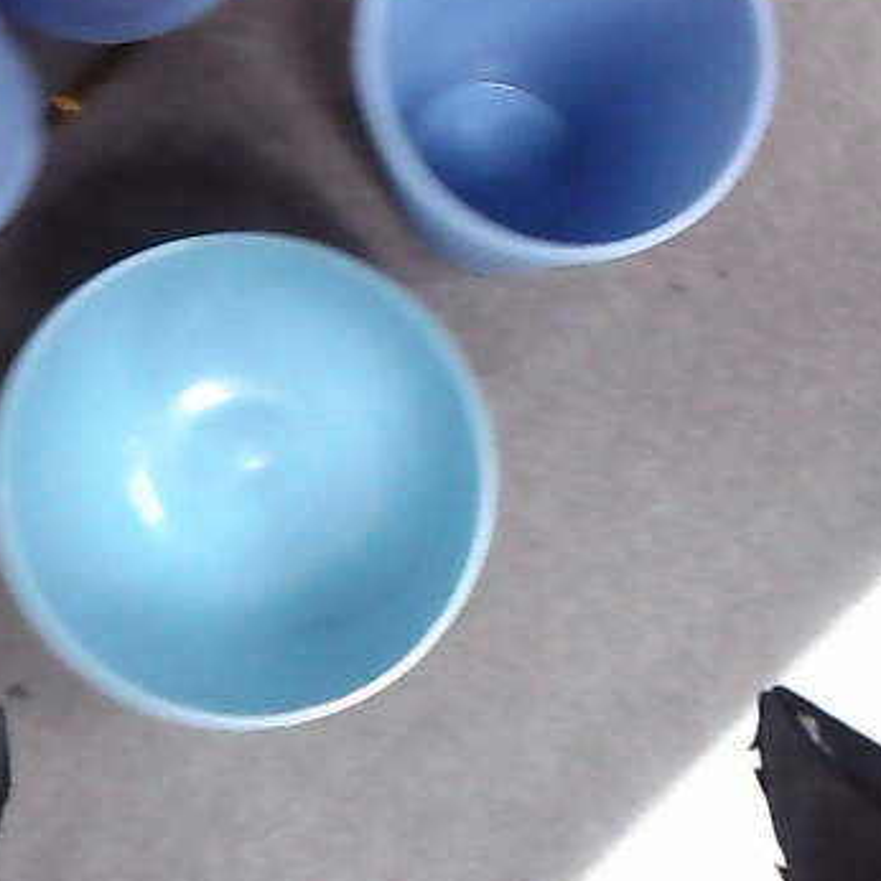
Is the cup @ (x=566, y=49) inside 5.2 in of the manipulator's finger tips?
Nope

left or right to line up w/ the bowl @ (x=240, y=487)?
left

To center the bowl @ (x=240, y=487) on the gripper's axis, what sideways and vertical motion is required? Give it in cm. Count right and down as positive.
(-4.2, 5.3)

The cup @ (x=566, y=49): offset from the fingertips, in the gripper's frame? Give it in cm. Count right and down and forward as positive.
(4.6, -6.3, 21.6)

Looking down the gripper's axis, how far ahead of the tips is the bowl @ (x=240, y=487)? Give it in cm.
19.7

